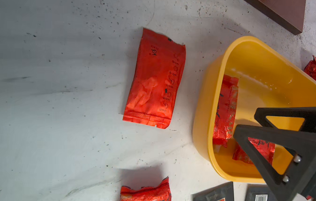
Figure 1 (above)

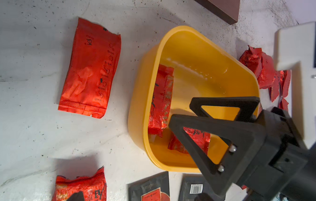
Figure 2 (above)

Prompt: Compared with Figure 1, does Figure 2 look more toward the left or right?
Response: right

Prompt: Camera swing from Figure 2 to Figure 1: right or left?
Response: left

